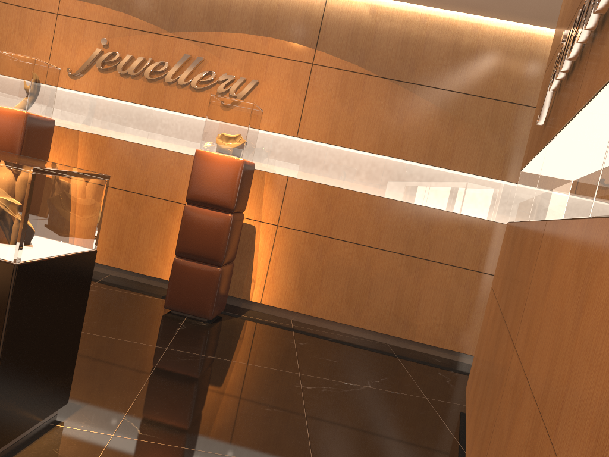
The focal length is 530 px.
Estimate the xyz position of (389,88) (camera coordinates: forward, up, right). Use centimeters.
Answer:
(522, 139, 84)

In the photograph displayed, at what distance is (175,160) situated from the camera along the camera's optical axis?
5.51 m

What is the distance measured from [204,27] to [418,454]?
4441 millimetres

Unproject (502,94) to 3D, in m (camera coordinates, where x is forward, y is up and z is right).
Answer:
(5.09, 1.29, 1.91)

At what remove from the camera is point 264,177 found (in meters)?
5.41

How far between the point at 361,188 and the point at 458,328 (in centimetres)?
169

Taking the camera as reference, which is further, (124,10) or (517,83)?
(124,10)

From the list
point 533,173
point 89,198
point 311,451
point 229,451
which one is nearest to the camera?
point 89,198

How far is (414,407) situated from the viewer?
3.80 meters

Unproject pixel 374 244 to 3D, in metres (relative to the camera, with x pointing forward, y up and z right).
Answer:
(5.31, -0.16, 0.71)

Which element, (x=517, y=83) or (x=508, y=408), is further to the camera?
(x=517, y=83)

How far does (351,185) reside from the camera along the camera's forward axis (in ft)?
17.4

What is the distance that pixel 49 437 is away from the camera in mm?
2421

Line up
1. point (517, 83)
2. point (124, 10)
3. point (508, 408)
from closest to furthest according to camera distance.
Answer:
point (508, 408)
point (517, 83)
point (124, 10)

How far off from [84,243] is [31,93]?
3115 mm

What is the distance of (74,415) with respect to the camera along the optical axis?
2.66 meters

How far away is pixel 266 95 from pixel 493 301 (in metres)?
3.08

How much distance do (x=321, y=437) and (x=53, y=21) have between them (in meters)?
5.08

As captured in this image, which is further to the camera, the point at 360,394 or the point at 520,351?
the point at 360,394

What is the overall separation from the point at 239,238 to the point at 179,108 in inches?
61.3

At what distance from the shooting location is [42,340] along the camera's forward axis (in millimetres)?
2294

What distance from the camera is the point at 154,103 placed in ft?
18.1

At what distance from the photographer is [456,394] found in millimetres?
4294
